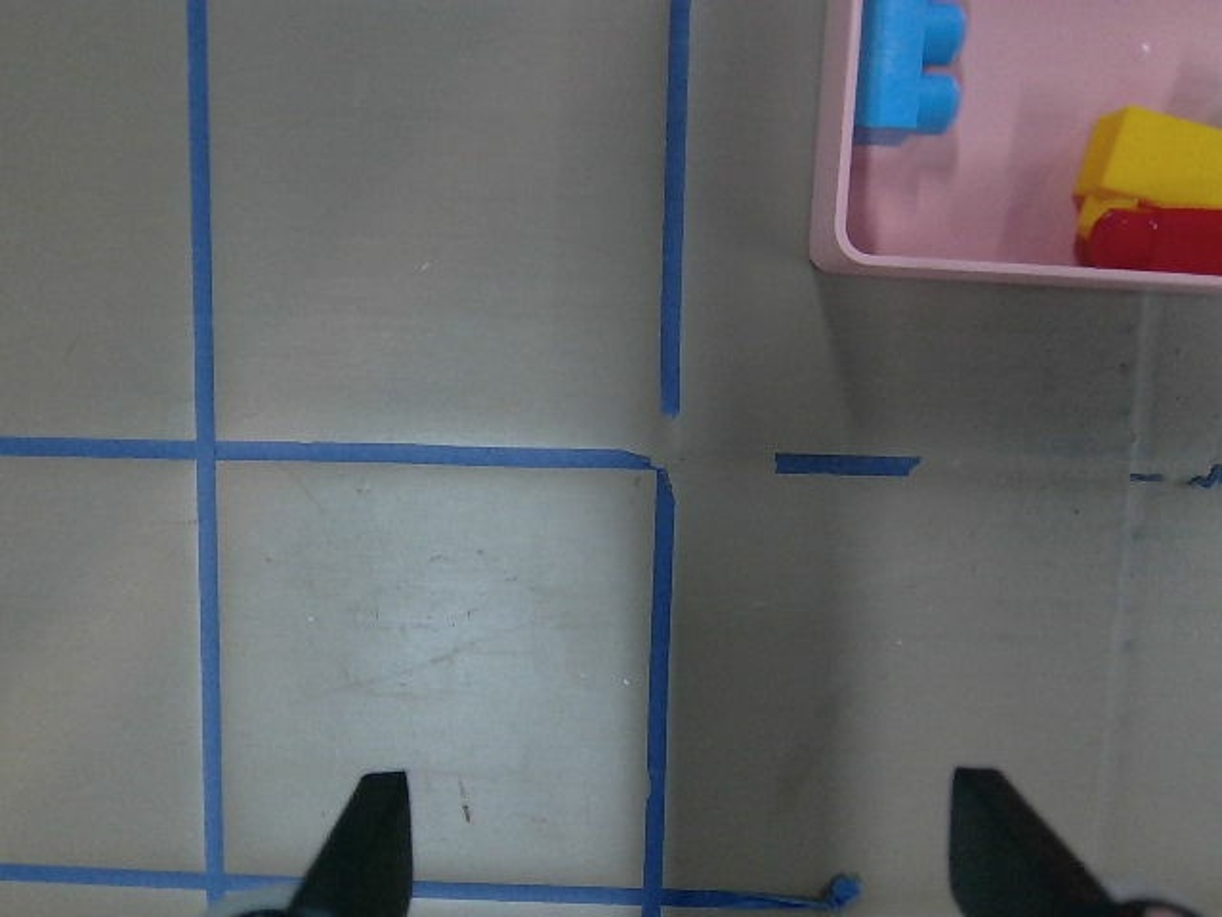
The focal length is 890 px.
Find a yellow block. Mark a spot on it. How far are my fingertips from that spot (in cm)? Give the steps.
Where the fingertips would meet: at (684, 779), depth ~ 16.0 cm
Yellow block: at (1152, 157), depth ~ 40.7 cm
Forward = object depth - fingertip depth = 40.7 - 16.0 = 24.7 cm
Right of the fingertips ~ 23.5 cm
Down from the fingertips ~ -19.8 cm
Total distance = sqrt(forward**2 + right**2 + down**2) = sqrt(24.7**2 + 23.5**2 + (-19.8)**2) = 39.4 cm
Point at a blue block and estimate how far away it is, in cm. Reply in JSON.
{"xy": [909, 37], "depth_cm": 40.6}
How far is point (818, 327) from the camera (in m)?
0.451
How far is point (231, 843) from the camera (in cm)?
48.5
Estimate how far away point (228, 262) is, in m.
0.454
